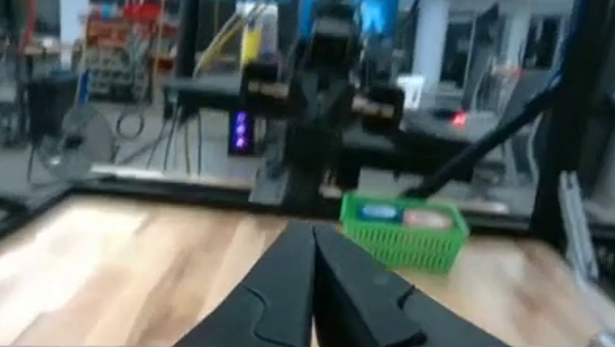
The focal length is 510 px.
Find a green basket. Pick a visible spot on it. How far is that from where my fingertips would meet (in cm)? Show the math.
Where the fingertips would meet: at (312, 245), depth ~ 11.0 cm
Green basket: at (411, 232), depth ~ 56.4 cm
Forward = object depth - fingertip depth = 56.4 - 11.0 = 45.4 cm
Right of the fingertips ~ 15.3 cm
Down from the fingertips ~ 6.5 cm
Distance = sqrt(forward**2 + right**2 + down**2) = sqrt(45.4**2 + 15.3**2 + 6.5**2) = 48.3 cm
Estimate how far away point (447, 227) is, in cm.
60.0
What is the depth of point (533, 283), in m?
0.530
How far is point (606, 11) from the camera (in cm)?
64.8
